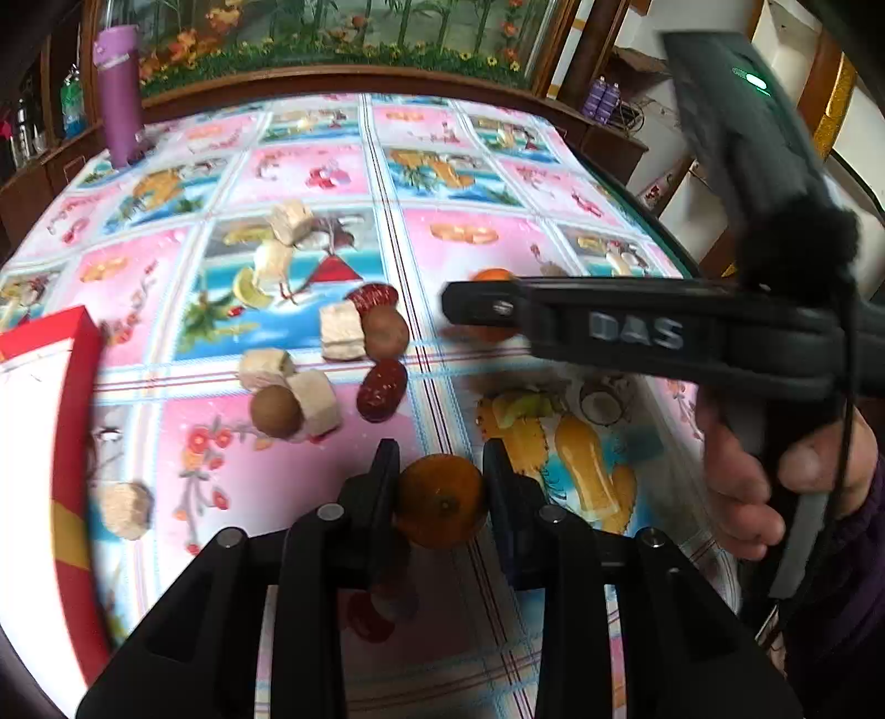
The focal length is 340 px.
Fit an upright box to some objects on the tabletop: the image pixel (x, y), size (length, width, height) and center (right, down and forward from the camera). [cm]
brown round longan: [275, 411], [2.0, 1.7, 2.0], [-6.6, 2.3, 12.4] cm
beige cube: [315, 395], [2.4, 1.5, 2.3], [-5.1, 1.9, 13.0] cm
beige cube: [342, 338], [2.2, 1.9, 2.4], [-4.6, -1.1, 15.1] cm
brown round longan: [386, 332], [2.2, 1.9, 2.2], [-2.7, -0.9, 15.7] cm

